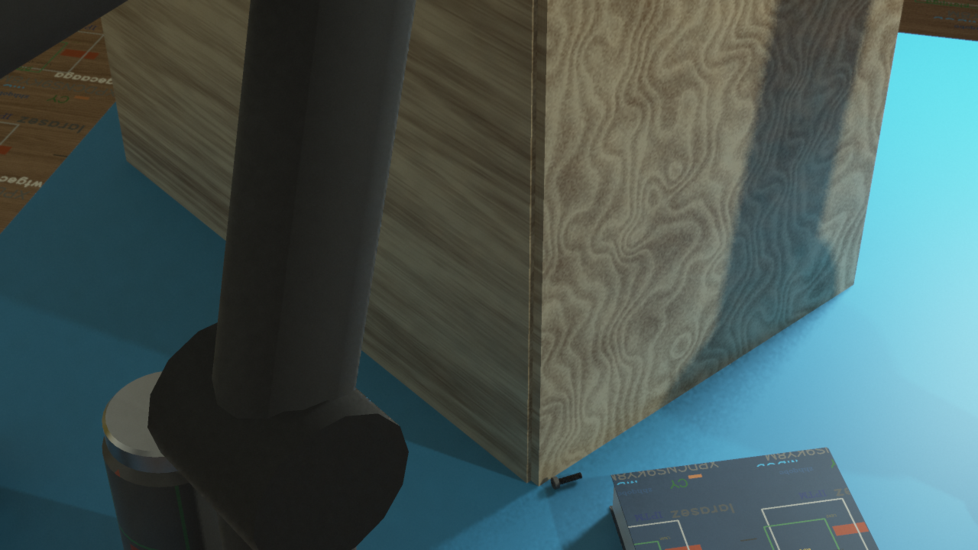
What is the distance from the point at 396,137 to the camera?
2.884ft

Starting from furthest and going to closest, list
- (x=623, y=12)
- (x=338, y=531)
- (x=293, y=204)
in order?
(x=623, y=12)
(x=338, y=531)
(x=293, y=204)

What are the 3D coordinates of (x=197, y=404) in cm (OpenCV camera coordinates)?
(-12.6, 5.6, 66.0)

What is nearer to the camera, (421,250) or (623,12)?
(623,12)

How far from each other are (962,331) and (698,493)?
269mm

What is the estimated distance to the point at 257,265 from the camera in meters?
0.609

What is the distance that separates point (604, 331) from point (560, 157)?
14.4 centimetres

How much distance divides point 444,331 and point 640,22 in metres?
0.243

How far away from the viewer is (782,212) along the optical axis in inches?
38.07

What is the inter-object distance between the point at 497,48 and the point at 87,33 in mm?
2554

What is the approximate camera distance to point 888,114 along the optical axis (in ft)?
4.135

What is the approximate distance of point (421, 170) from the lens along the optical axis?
2.864ft

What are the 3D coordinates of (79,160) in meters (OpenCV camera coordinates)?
(-0.324, -0.091, 1.214)

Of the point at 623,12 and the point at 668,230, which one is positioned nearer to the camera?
the point at 623,12

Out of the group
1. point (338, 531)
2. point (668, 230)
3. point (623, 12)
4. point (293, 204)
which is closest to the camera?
point (293, 204)

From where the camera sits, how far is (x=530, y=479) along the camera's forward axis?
92.8cm

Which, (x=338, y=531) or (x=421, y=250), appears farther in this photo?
(x=421, y=250)

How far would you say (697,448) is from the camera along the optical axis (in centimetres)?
95.0

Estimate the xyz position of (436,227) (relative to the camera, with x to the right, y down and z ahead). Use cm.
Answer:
(-3.0, -2.8, 88.6)

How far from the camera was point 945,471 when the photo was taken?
933 mm

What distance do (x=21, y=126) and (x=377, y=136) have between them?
95.84 inches

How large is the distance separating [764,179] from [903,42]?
0.490 m

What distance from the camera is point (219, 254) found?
111.4 cm
